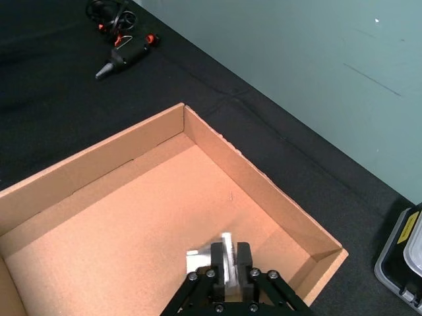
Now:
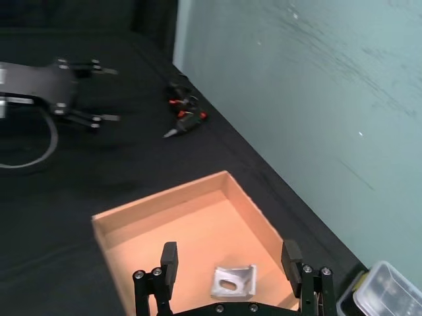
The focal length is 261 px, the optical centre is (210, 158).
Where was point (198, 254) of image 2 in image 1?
[155, 234]
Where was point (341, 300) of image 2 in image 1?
[383, 259]
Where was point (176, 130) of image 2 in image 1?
[112, 64]
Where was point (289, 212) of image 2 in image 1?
[289, 146]
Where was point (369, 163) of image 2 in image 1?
[391, 61]
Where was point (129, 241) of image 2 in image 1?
[45, 237]
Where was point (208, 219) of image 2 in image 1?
[168, 179]
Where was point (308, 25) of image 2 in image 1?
out of view
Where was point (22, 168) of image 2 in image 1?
out of view
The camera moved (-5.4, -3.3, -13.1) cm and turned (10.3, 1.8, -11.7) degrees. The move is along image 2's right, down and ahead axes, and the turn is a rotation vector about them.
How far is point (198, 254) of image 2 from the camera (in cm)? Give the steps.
In image 1: (155, 234)
Lens distortion: small
Without the rotation = (155, 234) rotated by (-10.3, -1.8, 11.7) degrees = (122, 274)
Shift in x = 122 - 198 = -76 px
Pixels from centre = 122 - 210 = -88 px
Depth = (focal length * move right - pixels from centre * move ahead) / shift = (261 * (-5.4) - (-88) * (-13.1)) / (-76) = (-1409.4 - 1152.8) / (-76) = -2562.2 / (-76) = 33.7 cm
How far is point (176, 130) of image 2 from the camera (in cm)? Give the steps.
In image 1: (112, 64)
Lens distortion: small
Without the rotation = (112, 64) rotated by (-10.3, -1.8, 11.7) degrees = (124, 96)
Shift in x = 124 - 176 = -52 px
Pixels from centre = 124 - 210 = -86 px
Depth = (focal length * move right - pixels from centre * move ahead) / shift = (261 * (-5.4) - (-86) * (-13.1)) / (-52) = (-1409.4 - 1126.6) / (-52) = -2536 / (-52) = 48.8 cm
